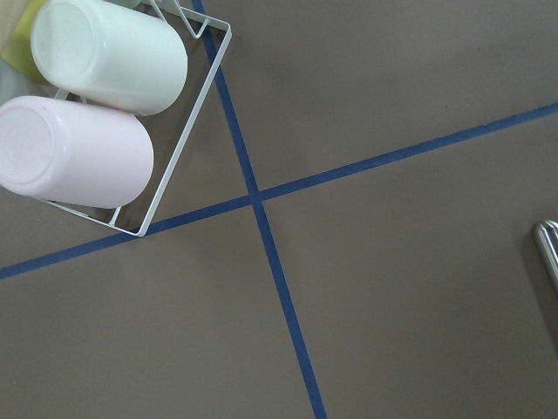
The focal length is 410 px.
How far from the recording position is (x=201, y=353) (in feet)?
1.181

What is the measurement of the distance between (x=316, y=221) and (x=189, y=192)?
0.123m

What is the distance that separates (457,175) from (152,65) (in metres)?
0.285

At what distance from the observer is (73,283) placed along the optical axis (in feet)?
1.222

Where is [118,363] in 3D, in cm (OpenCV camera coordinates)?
(-14.3, 13.5, 36.0)

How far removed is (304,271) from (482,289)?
6.34 inches

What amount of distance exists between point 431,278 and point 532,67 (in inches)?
9.33

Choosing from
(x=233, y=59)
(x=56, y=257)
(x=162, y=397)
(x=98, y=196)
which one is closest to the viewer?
(x=98, y=196)

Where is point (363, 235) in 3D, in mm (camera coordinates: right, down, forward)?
(78, 22, 377)

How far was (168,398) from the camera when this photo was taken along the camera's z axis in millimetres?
354

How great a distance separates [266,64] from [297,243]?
0.601 feet

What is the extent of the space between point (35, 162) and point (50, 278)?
0.614 feet

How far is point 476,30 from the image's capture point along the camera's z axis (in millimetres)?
412

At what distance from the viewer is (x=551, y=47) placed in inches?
16.04

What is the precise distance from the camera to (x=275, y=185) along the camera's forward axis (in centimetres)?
38.7

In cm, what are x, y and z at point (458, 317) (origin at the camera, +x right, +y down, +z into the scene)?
(16.0, 9.4, 36.2)

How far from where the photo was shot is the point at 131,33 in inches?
10.29

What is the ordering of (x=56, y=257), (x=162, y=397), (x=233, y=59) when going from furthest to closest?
(x=233, y=59)
(x=56, y=257)
(x=162, y=397)

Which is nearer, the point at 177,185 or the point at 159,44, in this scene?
the point at 159,44

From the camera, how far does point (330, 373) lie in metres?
0.355

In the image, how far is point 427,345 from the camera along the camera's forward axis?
35.8 centimetres

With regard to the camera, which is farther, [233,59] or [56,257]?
[233,59]
